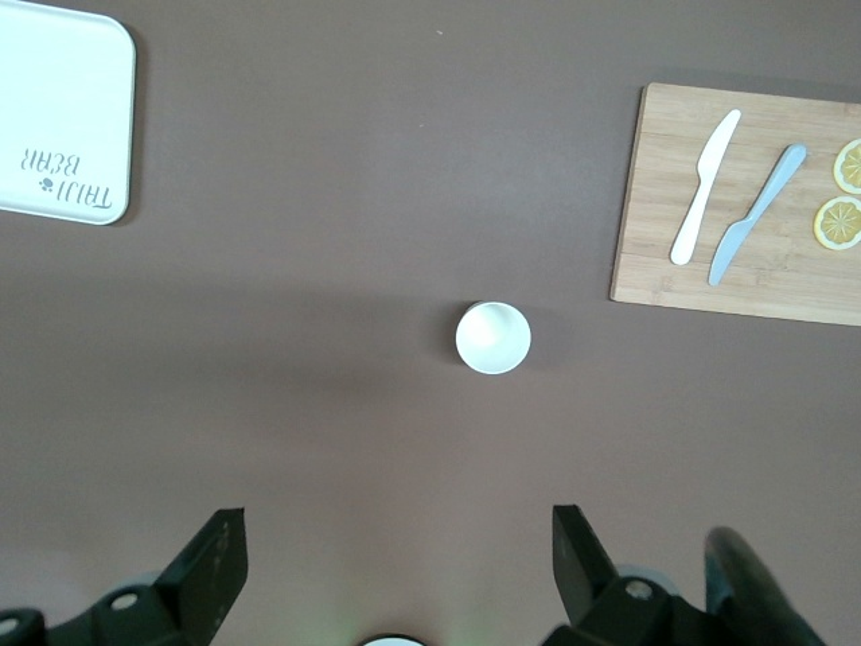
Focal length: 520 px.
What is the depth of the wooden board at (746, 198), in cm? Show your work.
Actual span ≈ 23.8 cm
Edges: (735, 312), (758, 95)
Span in pixels = √((758 − 735)² + (312 − 95)²) = 218 px
Distance = focal length × actual span / span in pixels = 520 × 23.8 / 218 = 56.8 cm
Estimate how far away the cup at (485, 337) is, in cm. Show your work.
Actual span ≈ 7.6 cm
Edges: (456, 337), (530, 337)
Span in pixels = 530 − 456 = 74 px
Distance = focal length × actual span / span in pixels = 520 × 7.6 / 74 = 53.4 cm
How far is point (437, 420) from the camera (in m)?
0.64
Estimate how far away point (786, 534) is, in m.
0.66
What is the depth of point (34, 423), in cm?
64.2
